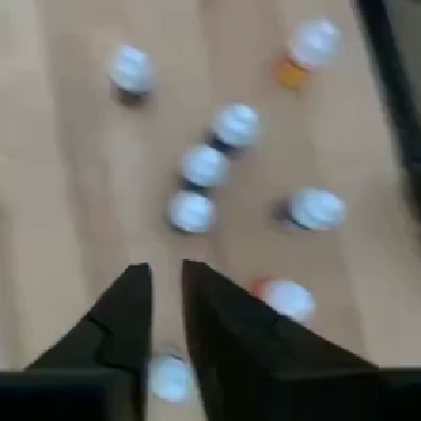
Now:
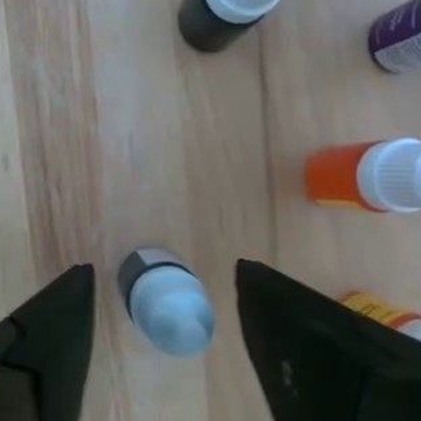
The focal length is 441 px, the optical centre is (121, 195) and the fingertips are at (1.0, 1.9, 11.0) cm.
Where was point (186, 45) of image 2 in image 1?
[175, 233]
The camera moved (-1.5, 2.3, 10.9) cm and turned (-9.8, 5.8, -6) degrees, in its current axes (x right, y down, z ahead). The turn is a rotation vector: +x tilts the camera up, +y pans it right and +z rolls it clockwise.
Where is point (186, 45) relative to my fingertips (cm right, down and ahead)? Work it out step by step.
Same point in image 1: (175, 233)
Lens distortion: small
Without the rotation = (175, 233) rotated by (9.8, -5.8, 6) degrees = (130, 161)
Disparity in y = 161 - 45 = 116 px
Pixels from centre = 161 - 195 = -34 px
Depth = (focal length × move down - pixels from centre × move ahead) / disparity = (441 × 2.3 - (-34) × 10.9) / 116 = (1014.3 - (-370.6)) / 116 = 1384.9 / 116 = 11.9 cm
Right of the camera = (x - centre x) × depth / focal length = (186 - 121) × 11.9 / 441 = 1.8 cm
Down from the camera = (y - centre y) × depth / focal length = (45 - 195) × 11.9 / 441 = -4.0 cm
From the fingertips = (right, down, depth) - fingertips = (1.8, -4.0, 11.9) - (1.0, 1.9, 11.0) = (0.8, -5.9, 0.9) cm
Is that point where the fingertips would close? no
